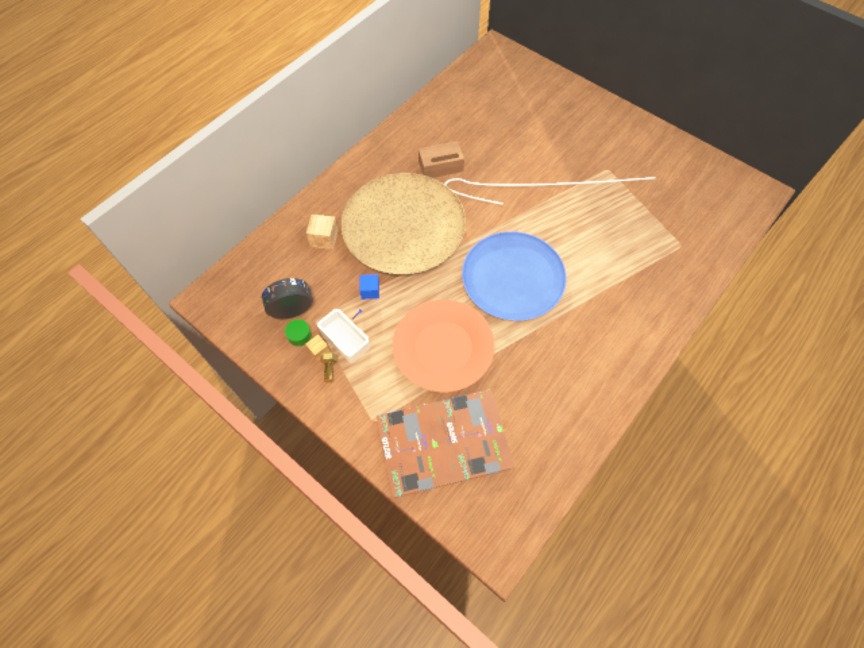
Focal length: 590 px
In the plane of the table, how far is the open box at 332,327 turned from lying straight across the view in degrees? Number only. 46
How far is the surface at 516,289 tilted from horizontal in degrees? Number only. 0
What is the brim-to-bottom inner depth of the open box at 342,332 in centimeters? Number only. 2.5
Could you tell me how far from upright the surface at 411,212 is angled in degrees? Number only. 90
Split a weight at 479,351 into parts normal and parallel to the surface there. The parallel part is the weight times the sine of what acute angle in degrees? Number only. 20
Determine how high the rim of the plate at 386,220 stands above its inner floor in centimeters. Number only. 2.5
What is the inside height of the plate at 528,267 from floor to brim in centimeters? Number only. 1.2
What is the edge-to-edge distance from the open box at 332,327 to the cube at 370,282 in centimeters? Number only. 4.9
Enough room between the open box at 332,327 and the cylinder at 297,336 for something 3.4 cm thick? no
